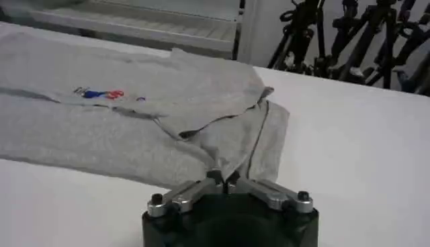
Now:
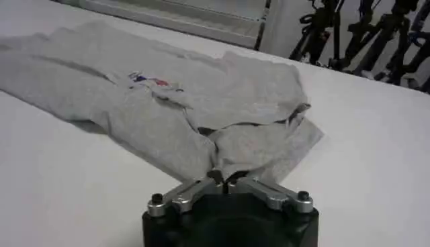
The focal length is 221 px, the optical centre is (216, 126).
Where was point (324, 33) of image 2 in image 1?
[307, 31]
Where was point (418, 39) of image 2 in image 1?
[405, 30]
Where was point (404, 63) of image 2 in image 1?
[393, 56]
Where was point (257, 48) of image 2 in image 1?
[236, 53]
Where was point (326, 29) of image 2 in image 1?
[309, 27]
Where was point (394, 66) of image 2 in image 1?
[382, 60]
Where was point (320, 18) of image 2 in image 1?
[301, 14]
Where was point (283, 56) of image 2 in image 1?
[264, 58]
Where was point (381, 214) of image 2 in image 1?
out of view
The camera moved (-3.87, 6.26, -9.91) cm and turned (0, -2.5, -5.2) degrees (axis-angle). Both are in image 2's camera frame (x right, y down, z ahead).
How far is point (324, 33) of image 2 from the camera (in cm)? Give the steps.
Match in image 1: (307, 31)
Lens distortion: small
Without the rotation = (307, 31) rotated by (0, 2.5, 5.2) degrees = (327, 38)
Disparity in y = 38 - 33 = 5 px, too small to triangulate
Estimated depth ~ 90.4 cm
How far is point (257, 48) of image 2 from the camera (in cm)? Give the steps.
Match in image 1: (236, 53)
Lens distortion: small
Without the rotation = (236, 53) rotated by (0, 2.5, 5.2) degrees = (252, 55)
Disparity in y = 55 - 48 = 7 px, too small to triangulate
Estimated depth ~ 86.6 cm
